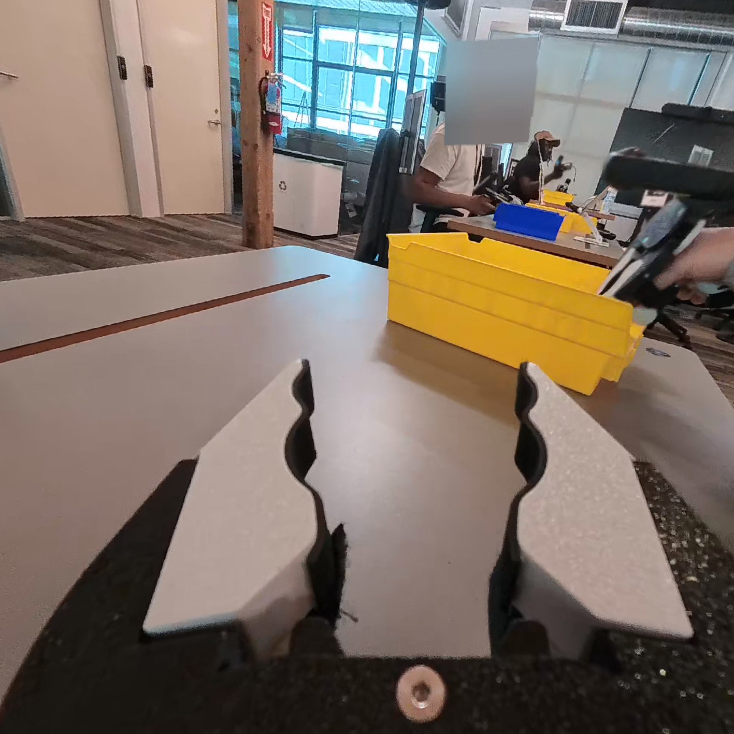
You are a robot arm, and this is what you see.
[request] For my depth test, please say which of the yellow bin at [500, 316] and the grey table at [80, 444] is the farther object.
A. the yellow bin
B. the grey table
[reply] A.
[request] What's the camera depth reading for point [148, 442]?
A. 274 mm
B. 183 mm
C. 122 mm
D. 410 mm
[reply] A.
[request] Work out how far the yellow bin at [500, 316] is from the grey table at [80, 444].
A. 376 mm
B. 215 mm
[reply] A.
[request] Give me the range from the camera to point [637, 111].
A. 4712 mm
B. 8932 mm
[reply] A.
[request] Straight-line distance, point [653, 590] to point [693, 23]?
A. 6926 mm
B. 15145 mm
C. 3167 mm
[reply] A.
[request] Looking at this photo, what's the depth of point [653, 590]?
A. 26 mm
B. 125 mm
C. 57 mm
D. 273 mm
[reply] C.
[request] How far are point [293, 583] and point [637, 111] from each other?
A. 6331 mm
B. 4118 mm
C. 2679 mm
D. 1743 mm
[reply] A.
